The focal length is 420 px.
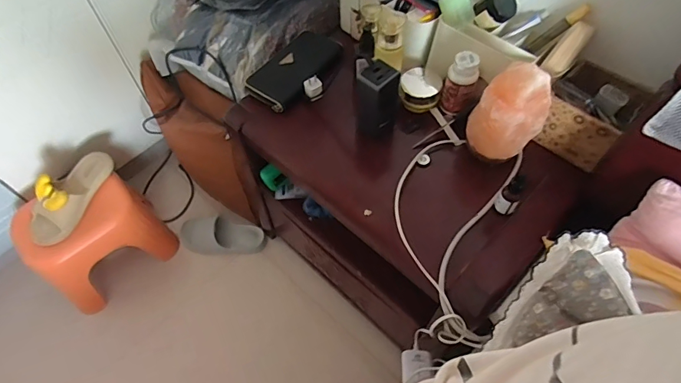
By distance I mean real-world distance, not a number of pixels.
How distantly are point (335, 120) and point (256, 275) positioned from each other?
577 millimetres

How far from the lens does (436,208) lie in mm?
706

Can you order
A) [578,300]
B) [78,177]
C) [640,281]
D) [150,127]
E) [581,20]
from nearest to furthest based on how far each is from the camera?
[578,300] < [640,281] < [581,20] < [78,177] < [150,127]

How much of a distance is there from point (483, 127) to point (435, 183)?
0.124 metres

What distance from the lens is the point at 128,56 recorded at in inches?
43.44

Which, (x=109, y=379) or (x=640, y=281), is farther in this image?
(x=109, y=379)

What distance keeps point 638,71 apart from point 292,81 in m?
0.584

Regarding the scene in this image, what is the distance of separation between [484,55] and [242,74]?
49.5 cm

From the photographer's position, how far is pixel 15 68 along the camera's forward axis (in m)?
0.936

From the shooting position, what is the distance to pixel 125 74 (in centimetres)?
111.3

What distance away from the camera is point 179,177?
1.371 m

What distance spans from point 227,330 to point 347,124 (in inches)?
26.90

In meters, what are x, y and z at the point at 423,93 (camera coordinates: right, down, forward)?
(0.153, -0.180, 0.782)

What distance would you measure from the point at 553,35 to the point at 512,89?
0.194m

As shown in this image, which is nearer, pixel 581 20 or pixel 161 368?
pixel 581 20

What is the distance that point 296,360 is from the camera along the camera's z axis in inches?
47.06

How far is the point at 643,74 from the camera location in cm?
67.2

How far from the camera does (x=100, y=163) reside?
3.428ft

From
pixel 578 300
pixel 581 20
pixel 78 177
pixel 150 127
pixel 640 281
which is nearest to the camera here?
pixel 578 300

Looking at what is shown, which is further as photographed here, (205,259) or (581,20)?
(205,259)

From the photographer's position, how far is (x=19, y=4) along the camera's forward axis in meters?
0.882

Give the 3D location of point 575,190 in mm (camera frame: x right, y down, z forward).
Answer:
(400, -1, 726)

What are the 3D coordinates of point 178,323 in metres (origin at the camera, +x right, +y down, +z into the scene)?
(-0.456, 0.373, 1.162)
